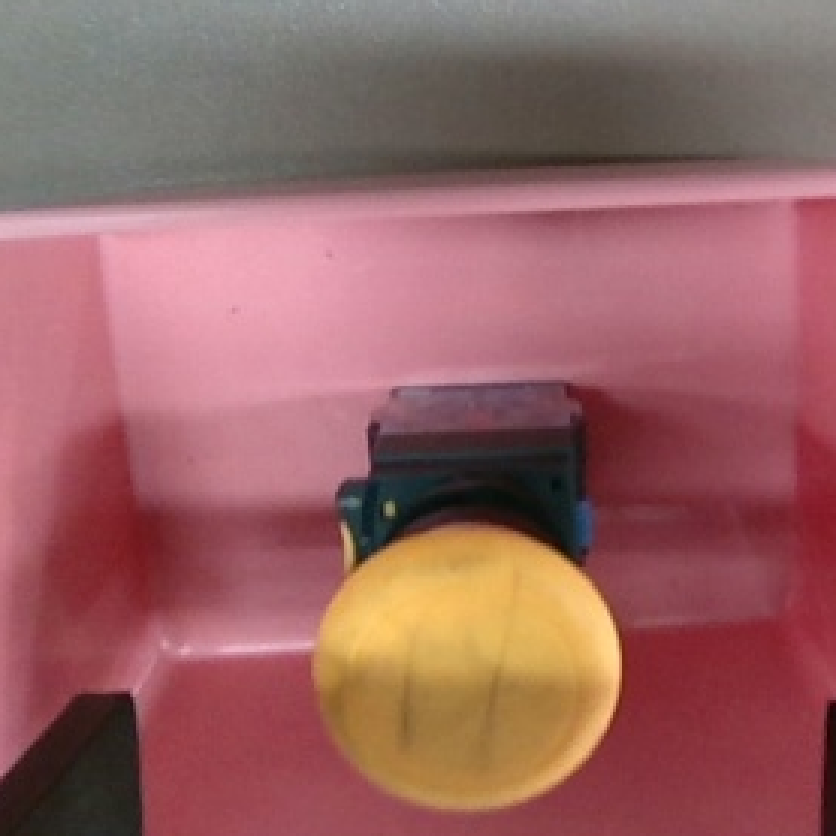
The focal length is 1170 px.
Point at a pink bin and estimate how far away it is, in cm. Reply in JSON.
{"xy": [116, 399], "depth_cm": 21.2}
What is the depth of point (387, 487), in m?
0.17
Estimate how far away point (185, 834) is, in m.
0.19
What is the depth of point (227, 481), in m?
0.22
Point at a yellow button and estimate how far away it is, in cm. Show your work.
Pixel: (463, 650)
Edges: (315, 665), (620, 665)
Apparent span = 620 − 315 = 305 px
Real span ≈ 3.8 cm
Depth = focal length × real span / apparent span = 1170 × 3.8 / 305 = 14.6 cm
